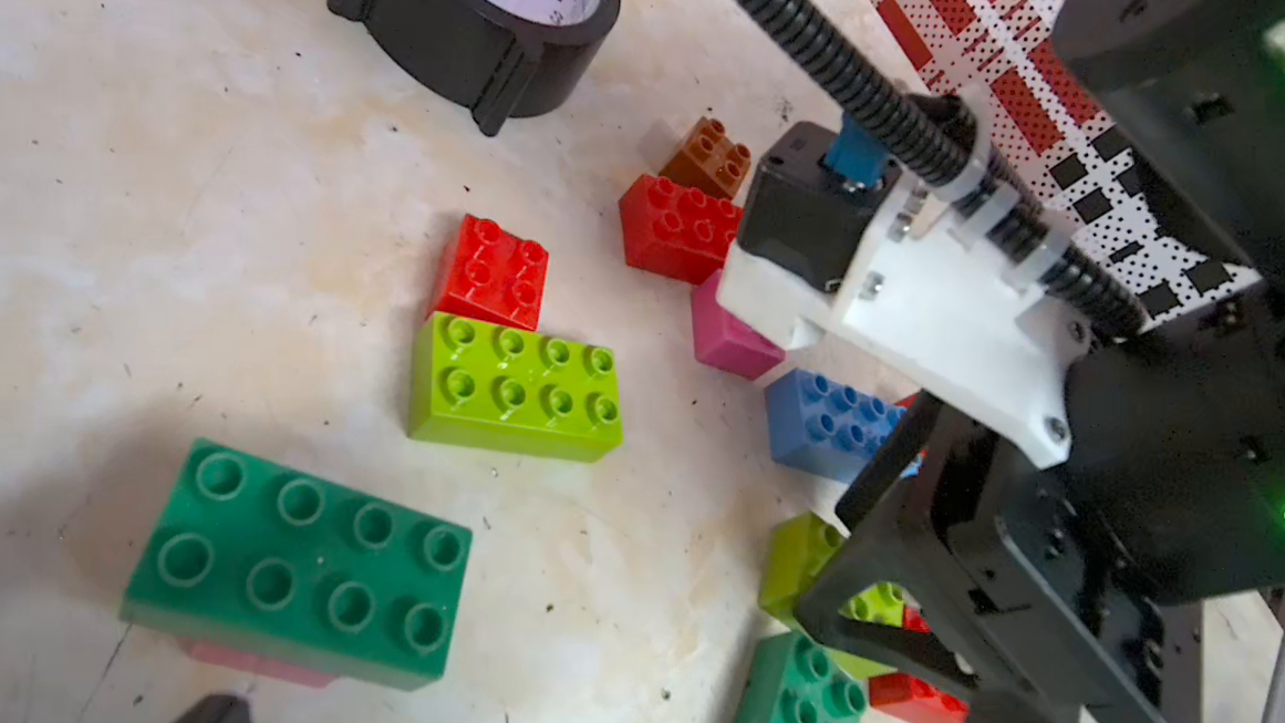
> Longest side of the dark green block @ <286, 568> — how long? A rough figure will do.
62 millimeters
